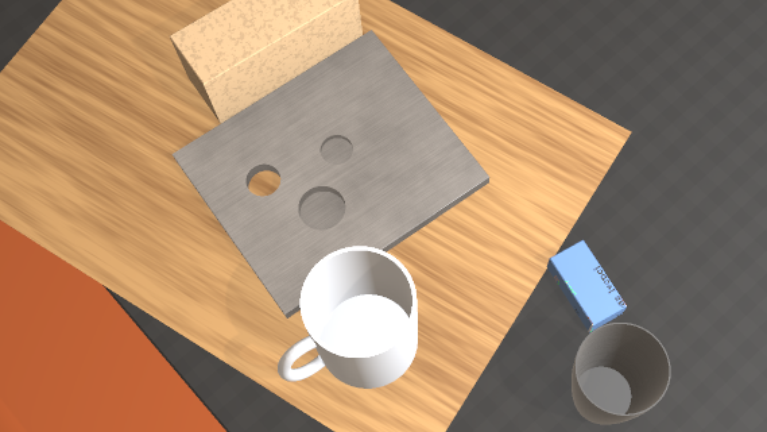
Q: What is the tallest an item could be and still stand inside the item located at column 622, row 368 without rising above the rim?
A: 9.4 cm.
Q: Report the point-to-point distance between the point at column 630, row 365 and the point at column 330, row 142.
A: 32.2 cm.
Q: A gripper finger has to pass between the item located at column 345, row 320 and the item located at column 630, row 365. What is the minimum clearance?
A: 12.1 cm.
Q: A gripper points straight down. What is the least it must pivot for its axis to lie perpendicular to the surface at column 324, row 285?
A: 90°.
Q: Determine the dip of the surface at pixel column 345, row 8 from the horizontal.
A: 89°.
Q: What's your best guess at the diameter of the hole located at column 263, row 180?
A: 3.0 cm.
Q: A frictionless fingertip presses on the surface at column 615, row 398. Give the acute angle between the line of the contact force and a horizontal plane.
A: 90°.
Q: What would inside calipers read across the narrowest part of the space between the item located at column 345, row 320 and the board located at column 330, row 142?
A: 1.3 cm.
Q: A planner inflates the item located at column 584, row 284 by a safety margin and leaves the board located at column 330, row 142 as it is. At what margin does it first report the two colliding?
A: 9.1 cm.
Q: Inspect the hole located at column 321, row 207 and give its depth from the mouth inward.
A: 1.2 cm.
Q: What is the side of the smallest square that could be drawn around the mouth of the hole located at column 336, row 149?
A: 2.8 cm.
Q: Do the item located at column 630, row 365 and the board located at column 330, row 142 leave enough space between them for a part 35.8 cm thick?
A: No.
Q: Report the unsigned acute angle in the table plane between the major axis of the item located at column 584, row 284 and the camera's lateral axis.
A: 61°.
